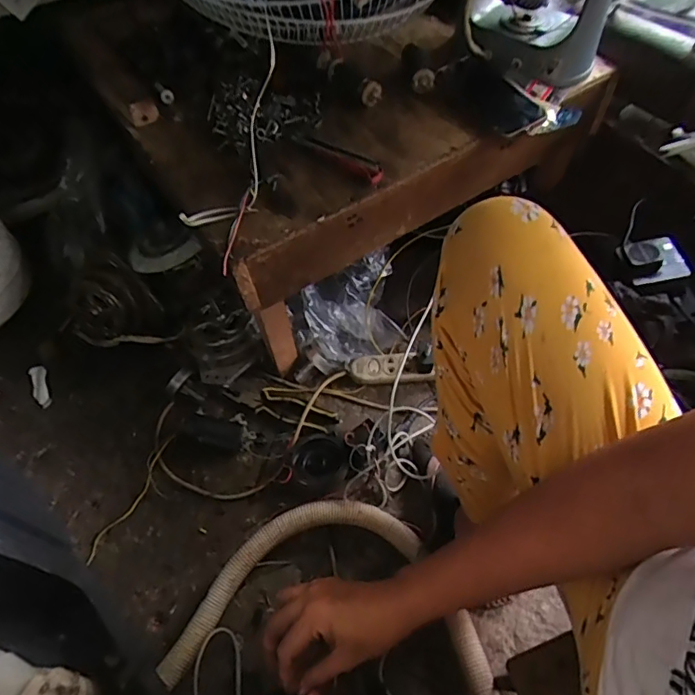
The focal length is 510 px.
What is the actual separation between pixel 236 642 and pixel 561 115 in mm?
810

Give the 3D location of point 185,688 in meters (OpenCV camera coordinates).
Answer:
(-0.191, 0.400, 0.604)

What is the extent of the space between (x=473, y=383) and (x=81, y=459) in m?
0.64

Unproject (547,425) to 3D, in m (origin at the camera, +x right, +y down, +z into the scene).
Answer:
(0.175, 0.068, 0.450)

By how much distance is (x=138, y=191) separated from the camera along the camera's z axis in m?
0.96

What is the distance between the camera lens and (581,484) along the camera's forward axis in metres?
0.38

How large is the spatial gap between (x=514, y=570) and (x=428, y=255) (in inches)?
24.53

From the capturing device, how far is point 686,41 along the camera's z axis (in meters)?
0.70

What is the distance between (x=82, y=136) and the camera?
0.92 meters

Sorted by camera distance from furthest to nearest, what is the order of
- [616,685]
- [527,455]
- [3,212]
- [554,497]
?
[3,212] → [527,455] → [554,497] → [616,685]

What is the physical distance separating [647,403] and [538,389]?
8.8cm

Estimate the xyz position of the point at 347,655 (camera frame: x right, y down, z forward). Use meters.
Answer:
(0.000, 0.260, 0.435)

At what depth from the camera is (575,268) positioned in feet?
1.52

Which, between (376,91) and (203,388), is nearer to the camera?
(376,91)

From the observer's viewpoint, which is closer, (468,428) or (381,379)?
(468,428)

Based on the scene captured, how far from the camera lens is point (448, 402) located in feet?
1.80

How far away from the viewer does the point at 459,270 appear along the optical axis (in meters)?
0.49

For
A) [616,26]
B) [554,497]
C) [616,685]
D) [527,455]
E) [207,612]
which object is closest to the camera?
[616,685]

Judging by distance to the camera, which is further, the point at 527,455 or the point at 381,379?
the point at 381,379

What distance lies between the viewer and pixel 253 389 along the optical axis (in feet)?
2.82

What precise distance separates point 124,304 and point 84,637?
47.7cm

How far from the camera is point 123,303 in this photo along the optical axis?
83.7cm

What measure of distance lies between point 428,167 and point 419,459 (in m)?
0.42
